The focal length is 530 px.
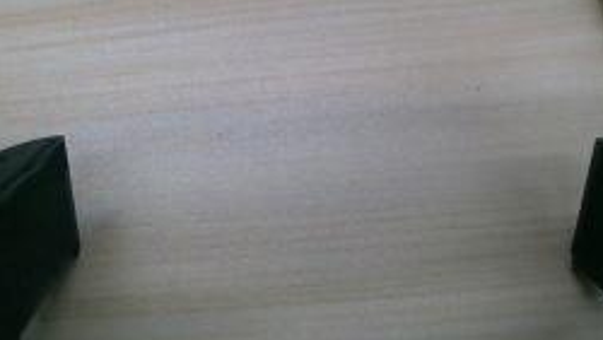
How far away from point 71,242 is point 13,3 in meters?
0.068

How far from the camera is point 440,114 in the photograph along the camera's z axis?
0.372 ft

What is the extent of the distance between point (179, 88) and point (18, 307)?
5.8 centimetres

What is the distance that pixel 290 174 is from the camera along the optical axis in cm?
10.7

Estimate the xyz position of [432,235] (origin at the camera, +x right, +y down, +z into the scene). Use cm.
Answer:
(2.5, 1.2, 10.4)

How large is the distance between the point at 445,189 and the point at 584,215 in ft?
0.087

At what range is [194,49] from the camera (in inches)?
4.62

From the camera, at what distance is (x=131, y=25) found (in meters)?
0.119

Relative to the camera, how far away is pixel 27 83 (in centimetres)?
11.2

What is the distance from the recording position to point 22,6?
4.72 inches

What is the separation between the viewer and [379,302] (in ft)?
0.322

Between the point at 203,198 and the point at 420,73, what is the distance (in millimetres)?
55

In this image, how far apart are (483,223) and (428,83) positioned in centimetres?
3.3

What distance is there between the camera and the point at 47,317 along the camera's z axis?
3.74 inches

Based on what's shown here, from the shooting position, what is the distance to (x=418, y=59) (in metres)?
0.118

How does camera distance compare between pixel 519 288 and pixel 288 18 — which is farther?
pixel 288 18

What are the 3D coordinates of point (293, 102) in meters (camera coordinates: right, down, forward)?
(-0.002, -0.015, 0.113)

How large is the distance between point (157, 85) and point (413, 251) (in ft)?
0.210

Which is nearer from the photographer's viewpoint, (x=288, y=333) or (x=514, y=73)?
(x=288, y=333)

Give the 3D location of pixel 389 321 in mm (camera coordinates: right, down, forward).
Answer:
(16, 27, 97)
